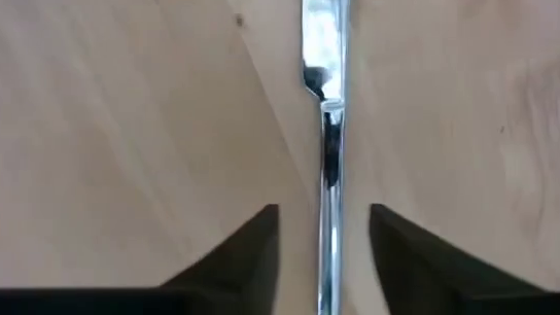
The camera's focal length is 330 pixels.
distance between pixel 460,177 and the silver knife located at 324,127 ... 7cm
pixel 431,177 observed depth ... 16cm
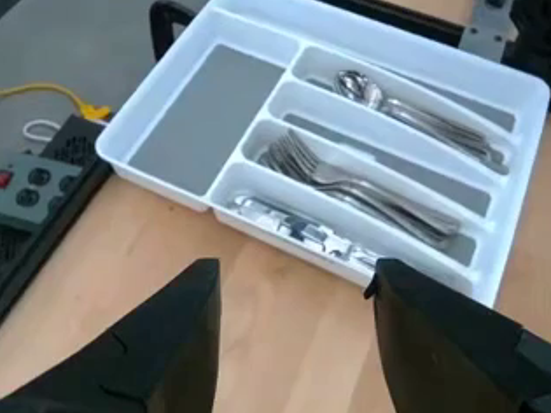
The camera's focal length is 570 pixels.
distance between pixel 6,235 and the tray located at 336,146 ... 56cm
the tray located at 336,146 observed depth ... 56cm
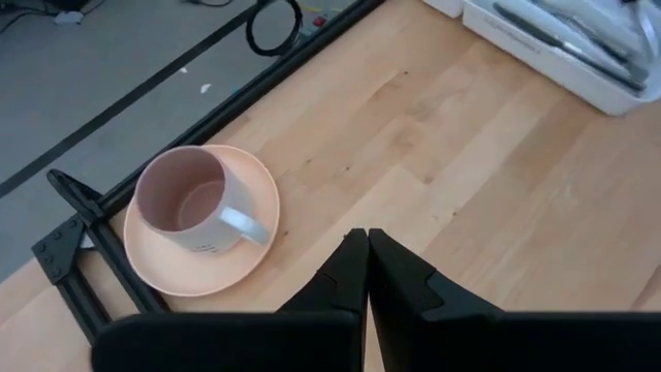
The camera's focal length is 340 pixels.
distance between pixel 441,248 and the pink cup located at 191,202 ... 30cm
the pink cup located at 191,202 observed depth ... 41cm
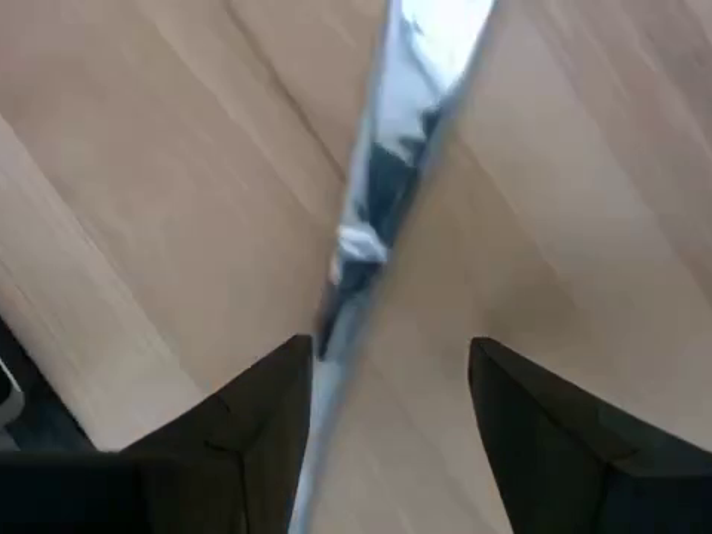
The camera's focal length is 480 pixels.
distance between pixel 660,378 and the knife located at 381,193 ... 7cm
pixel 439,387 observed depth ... 12cm
